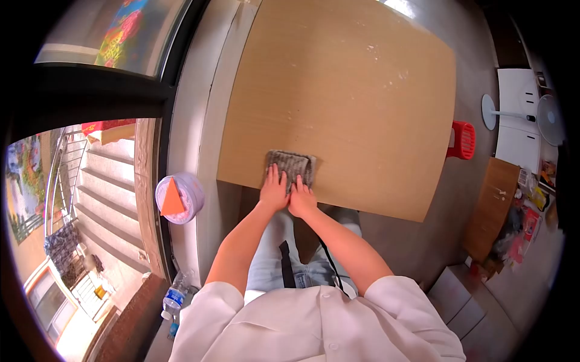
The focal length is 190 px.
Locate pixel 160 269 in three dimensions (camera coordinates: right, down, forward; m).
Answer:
(-0.538, 0.354, 0.598)

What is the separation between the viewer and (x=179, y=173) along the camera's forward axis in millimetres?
454

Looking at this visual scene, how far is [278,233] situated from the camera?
0.603m

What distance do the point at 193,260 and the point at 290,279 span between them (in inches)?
14.73

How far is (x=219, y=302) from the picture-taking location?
0.206 meters

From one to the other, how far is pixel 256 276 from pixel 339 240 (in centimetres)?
25.4

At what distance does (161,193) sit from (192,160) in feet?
0.418

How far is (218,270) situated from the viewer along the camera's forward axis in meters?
0.277

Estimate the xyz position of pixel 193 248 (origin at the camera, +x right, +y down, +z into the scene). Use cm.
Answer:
(-31.3, 20.6, 54.0)

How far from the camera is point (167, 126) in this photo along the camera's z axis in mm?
418

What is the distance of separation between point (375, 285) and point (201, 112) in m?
0.535

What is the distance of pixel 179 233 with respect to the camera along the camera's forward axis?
531 millimetres

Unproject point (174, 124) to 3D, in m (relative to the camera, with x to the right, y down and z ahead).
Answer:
(-0.313, -0.173, 0.425)

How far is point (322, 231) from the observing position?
411mm

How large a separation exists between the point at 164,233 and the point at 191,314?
1.397 feet

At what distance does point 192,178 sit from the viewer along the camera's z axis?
445 mm

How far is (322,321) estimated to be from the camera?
207mm

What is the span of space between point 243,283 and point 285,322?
126mm
